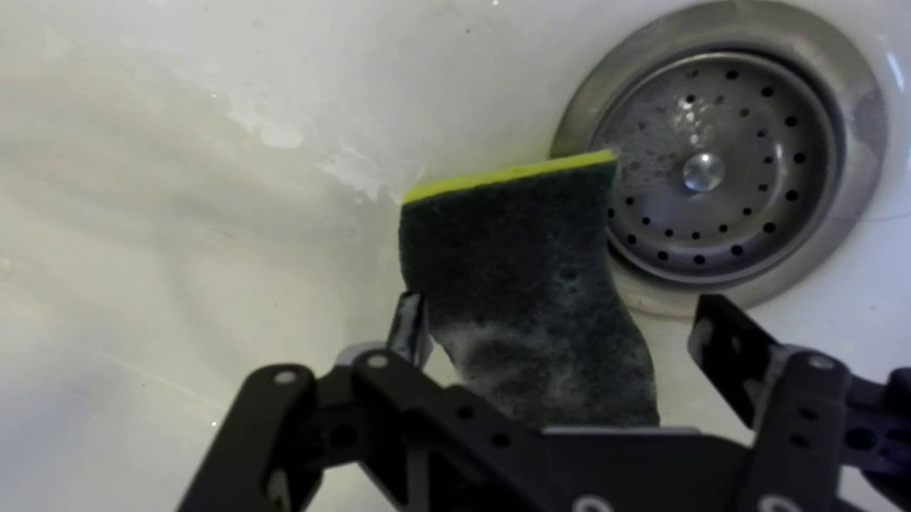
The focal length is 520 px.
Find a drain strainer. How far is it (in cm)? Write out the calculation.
Pixel: (719, 134)
Edge pixels: (705, 54), (733, 279)
Apparent span = √((733 - 705)² + (279 - 54)²) = 227 px
Actual span ≈ 8.1 cm
Distance from the camera = focal length · actual span / apparent span = 520 · 8.1 / 227 = 18.6 cm
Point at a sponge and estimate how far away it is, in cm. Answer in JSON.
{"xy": [501, 228], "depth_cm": 16.9}
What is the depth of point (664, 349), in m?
0.208
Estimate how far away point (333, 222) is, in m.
0.195
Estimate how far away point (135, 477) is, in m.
0.229
